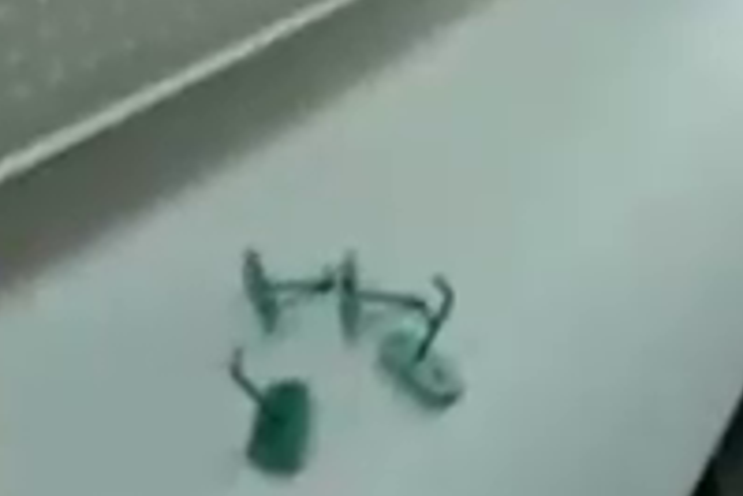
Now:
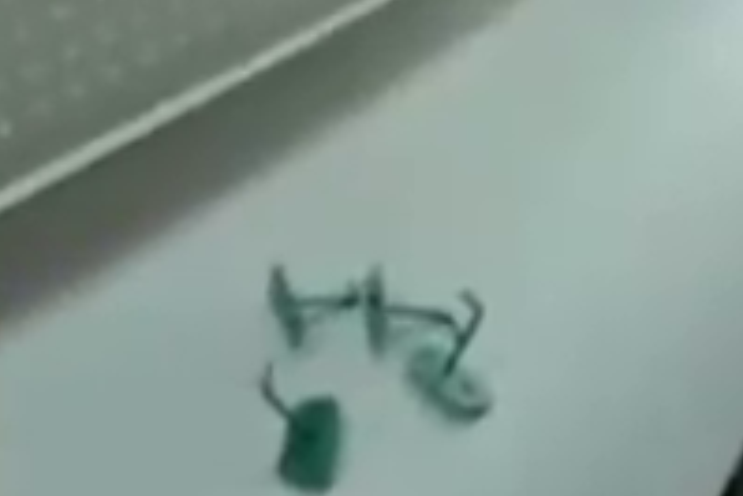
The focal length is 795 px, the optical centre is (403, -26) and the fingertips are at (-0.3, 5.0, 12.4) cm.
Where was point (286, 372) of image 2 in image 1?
[257, 355]
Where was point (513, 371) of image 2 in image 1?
[486, 358]
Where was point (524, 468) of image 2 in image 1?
[498, 456]
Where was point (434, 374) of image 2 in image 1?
[407, 360]
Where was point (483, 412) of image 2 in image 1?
[454, 398]
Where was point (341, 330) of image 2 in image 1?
[314, 314]
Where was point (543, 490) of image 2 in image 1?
[515, 478]
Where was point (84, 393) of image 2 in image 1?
[55, 375]
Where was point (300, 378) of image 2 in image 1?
[271, 362]
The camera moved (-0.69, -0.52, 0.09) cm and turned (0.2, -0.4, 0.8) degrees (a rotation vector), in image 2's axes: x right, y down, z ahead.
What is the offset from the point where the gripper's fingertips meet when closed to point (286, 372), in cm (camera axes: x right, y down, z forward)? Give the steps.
In image 1: (257, 355)
Lens distortion: too large to triangulate
Estimated depth ≈ 31.8 cm
Right of the camera ≈ -5.1 cm
Down from the camera ≈ 17.6 cm
Offset = (right, down, depth) − fingertips = (-5.1, 17.6, 31.8) − (-0.3, 5.0, 12.4) = (-4.8, 12.6, 19.4) cm
Would closing now pinch that exact spot? no
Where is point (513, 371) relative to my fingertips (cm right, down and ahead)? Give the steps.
In image 1: (486, 358)
Lens distortion: too large to triangulate
Estimated depth ≈ 32.3 cm
Right of the camera ≈ 5.0 cm
Down from the camera ≈ 17.8 cm
Offset = (right, down, depth) − fingertips = (5.0, 17.8, 32.3) − (-0.3, 5.0, 12.4) = (5.3, 12.8, 19.9) cm
Would closing now pinch that exact spot? no
